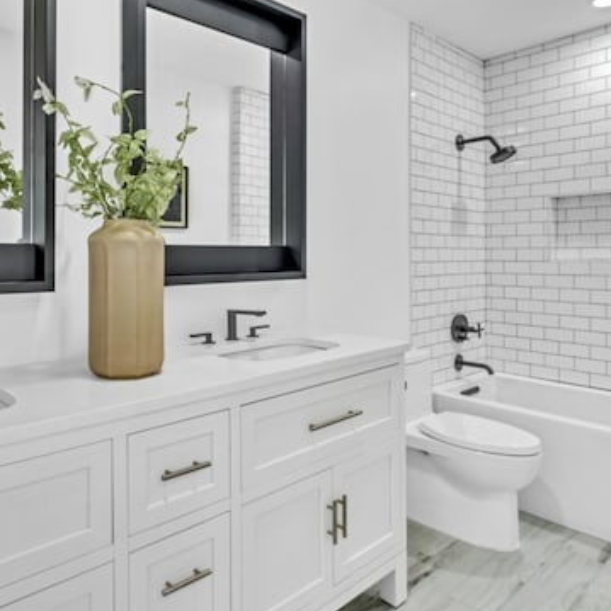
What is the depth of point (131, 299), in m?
1.32
